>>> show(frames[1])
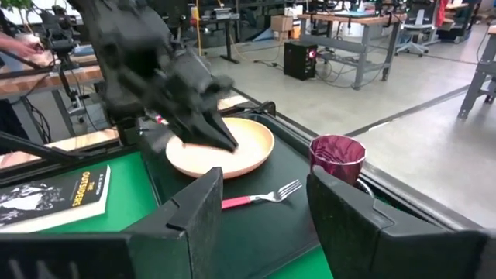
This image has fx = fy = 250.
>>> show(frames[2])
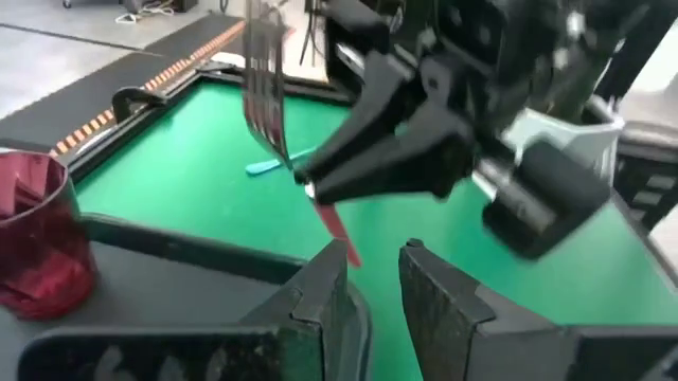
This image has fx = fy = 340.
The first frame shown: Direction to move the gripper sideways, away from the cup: left.
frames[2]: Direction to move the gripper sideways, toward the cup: left.
